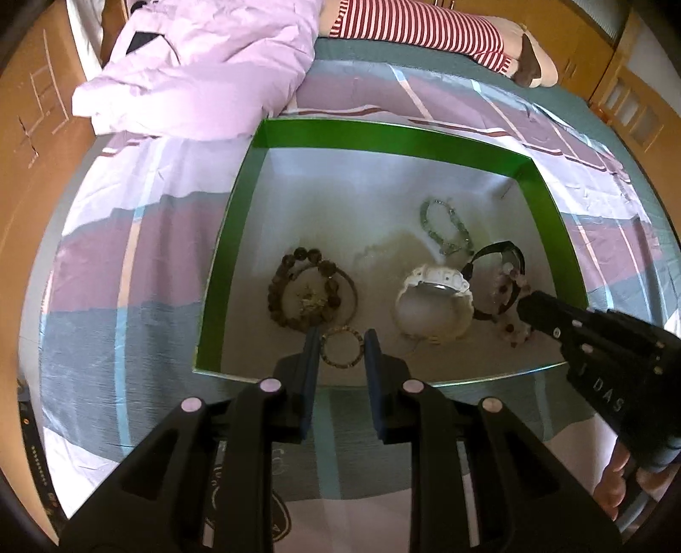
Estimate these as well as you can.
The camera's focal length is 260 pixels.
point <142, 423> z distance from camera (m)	0.145
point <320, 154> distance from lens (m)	0.230
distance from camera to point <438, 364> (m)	0.187
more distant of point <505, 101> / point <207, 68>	point <505, 101>
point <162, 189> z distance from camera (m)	0.246
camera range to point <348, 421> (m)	0.167
